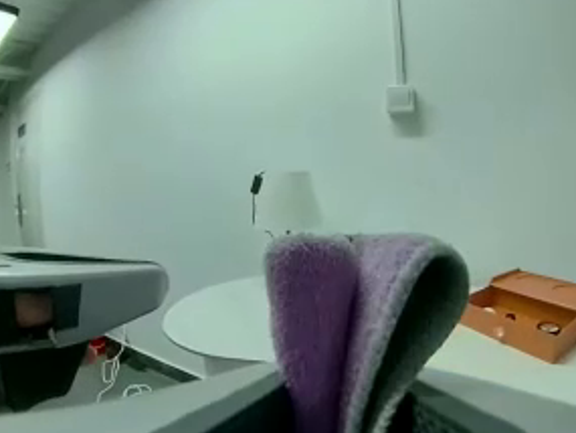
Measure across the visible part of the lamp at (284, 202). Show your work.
Real size ≈ 18.9 cm
Edge pixels: (255, 202), (316, 202)
Size in pixels = 316 - 255 = 61 px
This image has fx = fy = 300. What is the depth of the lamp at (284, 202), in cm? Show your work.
Depth = focal length * real size / size in pixels = 300 * 18.9 / 61 = 93.0 cm
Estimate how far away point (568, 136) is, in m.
0.797
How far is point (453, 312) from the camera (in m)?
0.084
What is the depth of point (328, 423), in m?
0.079
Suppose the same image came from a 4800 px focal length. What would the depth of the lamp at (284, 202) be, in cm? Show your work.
Depth = focal length * real size / size in pixels = 4800 * 18.9 / 61 = 1487.2 cm
